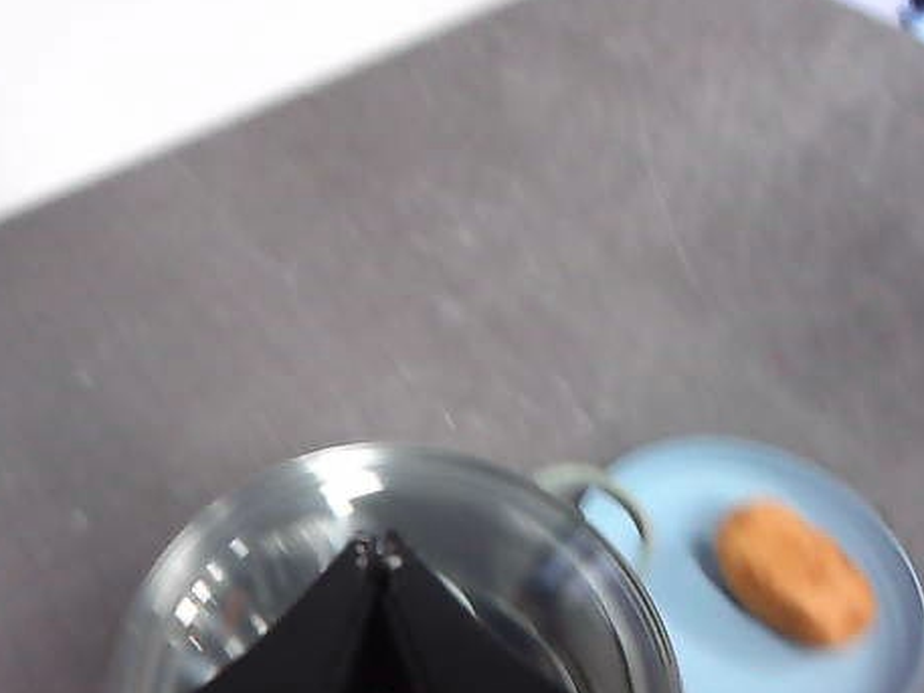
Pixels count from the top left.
Question: Which direction, left or right, would the potato need to go to end up on the other side of the lid as seen by the camera?
Answer: left

Question: Which way, right or left in the image, would the lid be shoved if the potato were pushed straight into it?
Answer: left

